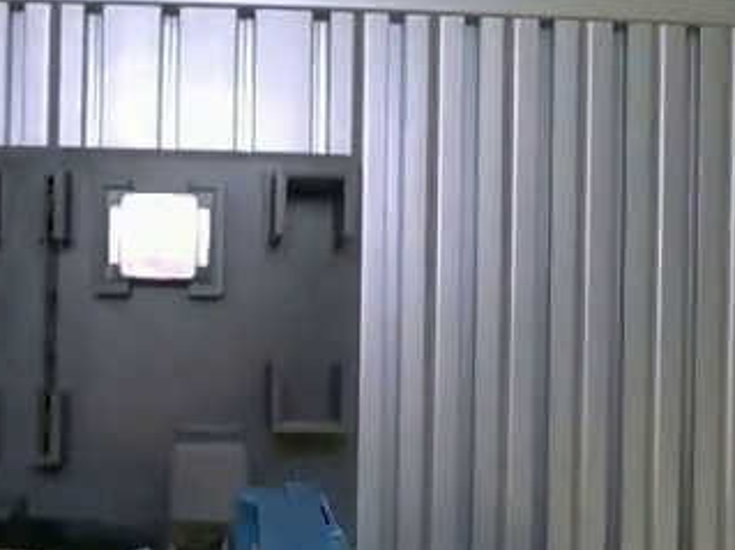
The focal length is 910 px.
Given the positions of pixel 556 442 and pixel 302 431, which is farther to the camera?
pixel 556 442

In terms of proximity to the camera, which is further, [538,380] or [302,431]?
[538,380]

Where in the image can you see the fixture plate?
[19,316]

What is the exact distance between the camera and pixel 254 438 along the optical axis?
449mm

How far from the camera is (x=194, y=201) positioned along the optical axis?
1.448 feet

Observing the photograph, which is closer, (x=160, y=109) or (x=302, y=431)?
(x=302, y=431)

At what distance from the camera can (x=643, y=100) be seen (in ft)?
1.674

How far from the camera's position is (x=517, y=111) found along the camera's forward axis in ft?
1.631

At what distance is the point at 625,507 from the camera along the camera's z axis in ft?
1.597

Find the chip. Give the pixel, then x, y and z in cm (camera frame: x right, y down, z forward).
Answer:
(160, 233), at (-10.1, -2.0, 43.7)

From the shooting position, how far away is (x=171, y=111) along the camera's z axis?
1.531 ft

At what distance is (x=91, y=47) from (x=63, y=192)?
3.40 inches

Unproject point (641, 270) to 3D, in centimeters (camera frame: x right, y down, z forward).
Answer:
(14.2, -0.1, 50.0)

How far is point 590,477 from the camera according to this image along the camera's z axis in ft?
1.590

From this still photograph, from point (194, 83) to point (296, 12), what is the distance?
0.213 feet

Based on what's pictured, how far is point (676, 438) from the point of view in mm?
495

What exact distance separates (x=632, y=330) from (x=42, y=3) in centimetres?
35.0

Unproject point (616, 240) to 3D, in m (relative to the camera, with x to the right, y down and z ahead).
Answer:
(0.129, -0.017, 0.502)

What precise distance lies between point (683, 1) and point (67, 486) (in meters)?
0.409
